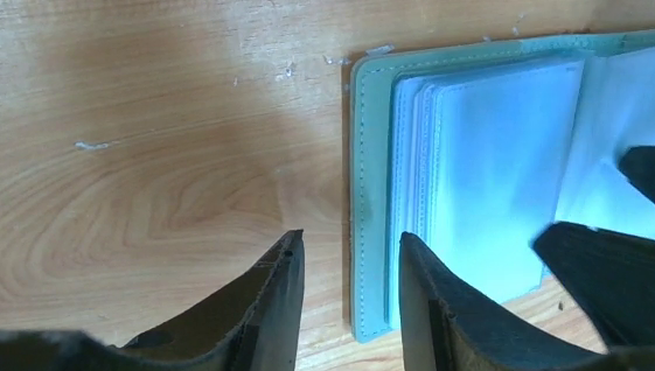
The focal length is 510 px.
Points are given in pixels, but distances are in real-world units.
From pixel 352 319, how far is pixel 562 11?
12.8 cm

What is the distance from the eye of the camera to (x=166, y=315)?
0.506 feet

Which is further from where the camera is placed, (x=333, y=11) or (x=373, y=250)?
(x=373, y=250)

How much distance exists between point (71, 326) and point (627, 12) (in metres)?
0.207

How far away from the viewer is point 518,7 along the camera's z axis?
0.154m

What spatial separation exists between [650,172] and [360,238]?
0.385 feet

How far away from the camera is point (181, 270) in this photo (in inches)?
5.87

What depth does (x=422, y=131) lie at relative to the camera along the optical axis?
0.486ft

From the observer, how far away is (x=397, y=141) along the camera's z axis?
151 mm

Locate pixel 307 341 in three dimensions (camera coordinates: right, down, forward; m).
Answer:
(-0.007, 0.056, 0.182)

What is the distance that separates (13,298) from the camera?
0.439ft

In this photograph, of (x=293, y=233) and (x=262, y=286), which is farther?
(x=293, y=233)

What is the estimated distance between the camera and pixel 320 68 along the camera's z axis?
0.138 m

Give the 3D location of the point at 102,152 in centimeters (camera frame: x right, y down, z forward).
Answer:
(-5.5, -0.8, 12.6)

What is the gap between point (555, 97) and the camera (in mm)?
160

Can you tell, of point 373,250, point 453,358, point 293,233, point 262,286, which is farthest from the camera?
point 373,250

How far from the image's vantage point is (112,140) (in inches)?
4.95

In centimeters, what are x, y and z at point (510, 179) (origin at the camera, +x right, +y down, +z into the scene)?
(6.2, -0.2, 16.8)

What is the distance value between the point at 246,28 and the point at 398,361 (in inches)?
5.78

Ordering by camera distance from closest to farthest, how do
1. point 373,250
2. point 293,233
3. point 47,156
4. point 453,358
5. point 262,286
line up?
point 453,358, point 262,286, point 47,156, point 293,233, point 373,250

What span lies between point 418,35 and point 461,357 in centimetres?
10.4

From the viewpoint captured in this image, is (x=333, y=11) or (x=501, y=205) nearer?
(x=333, y=11)

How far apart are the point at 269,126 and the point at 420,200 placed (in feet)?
0.176
